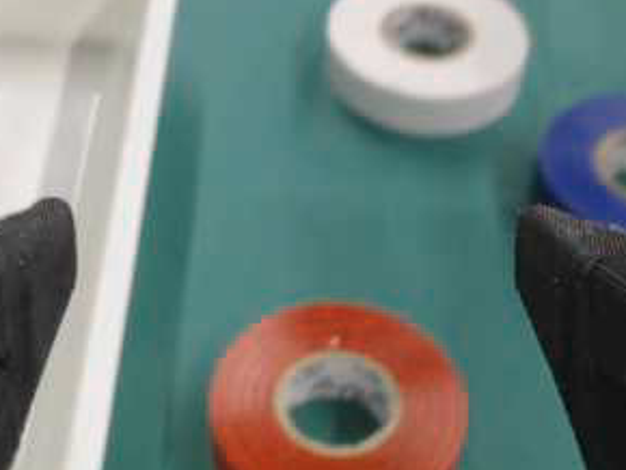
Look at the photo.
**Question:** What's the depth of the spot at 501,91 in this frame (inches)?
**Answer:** 20 in

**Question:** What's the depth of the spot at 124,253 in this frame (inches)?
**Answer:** 16 in

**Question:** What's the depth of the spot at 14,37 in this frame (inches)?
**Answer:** 21 in

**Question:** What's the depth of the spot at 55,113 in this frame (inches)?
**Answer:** 20 in

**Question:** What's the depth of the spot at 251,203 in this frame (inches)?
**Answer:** 19 in

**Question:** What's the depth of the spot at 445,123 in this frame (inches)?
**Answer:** 20 in

